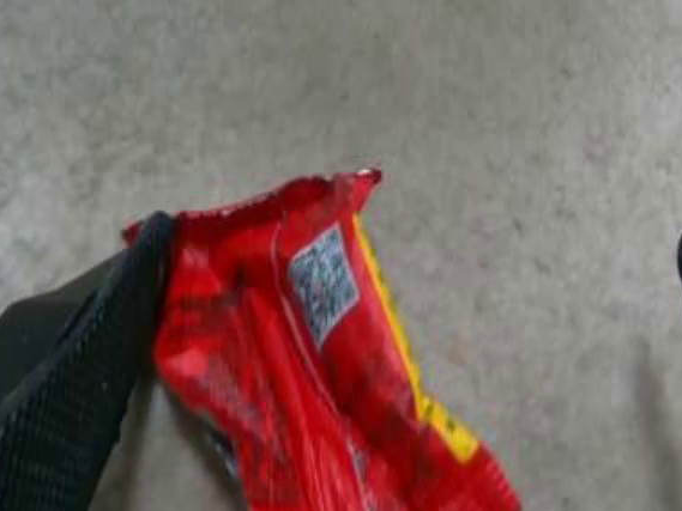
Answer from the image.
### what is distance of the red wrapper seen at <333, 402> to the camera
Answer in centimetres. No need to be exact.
11 cm

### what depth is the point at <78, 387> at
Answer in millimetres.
90 mm

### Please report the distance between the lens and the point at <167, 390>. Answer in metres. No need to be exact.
0.13 m

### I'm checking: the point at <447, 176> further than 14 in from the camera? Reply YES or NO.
NO

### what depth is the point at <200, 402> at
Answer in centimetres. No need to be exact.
11 cm

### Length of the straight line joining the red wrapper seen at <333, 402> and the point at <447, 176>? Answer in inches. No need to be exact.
3 in

